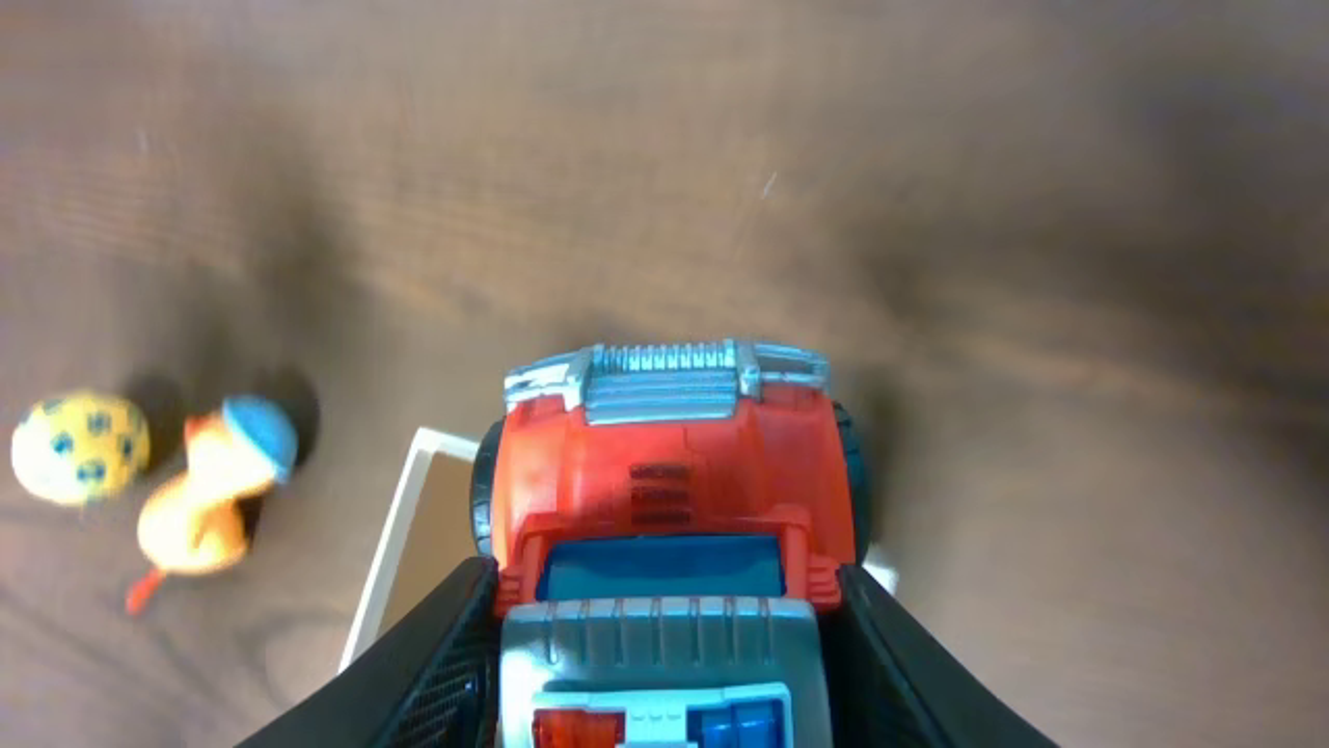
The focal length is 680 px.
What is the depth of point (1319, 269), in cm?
28.3
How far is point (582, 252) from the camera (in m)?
0.380
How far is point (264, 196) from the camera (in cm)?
45.4
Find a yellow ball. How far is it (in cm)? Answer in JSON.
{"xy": [79, 435], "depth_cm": 38.6}
